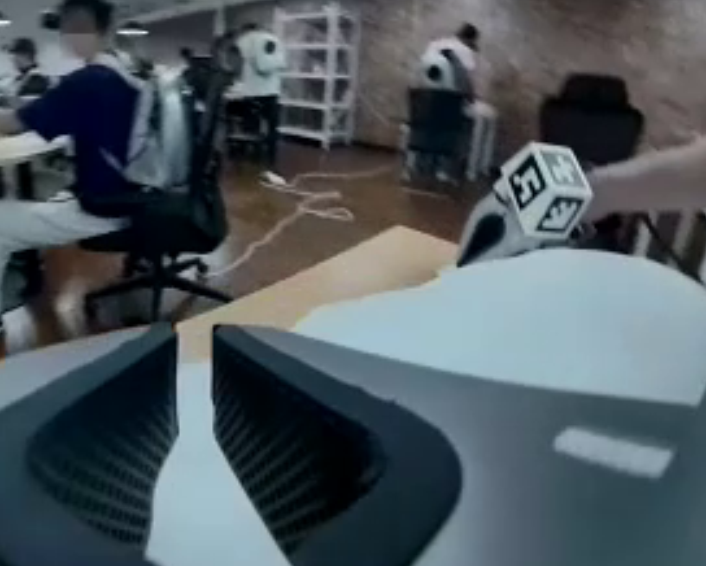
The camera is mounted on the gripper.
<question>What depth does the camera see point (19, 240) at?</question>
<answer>approx. 1042mm</answer>
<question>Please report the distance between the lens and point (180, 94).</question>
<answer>approx. 1101mm</answer>
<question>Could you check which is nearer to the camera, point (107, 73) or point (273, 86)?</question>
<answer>point (107, 73)</answer>
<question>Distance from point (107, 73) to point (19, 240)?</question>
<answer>approx. 690mm</answer>
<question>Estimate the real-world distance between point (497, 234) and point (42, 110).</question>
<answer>approx. 1306mm</answer>
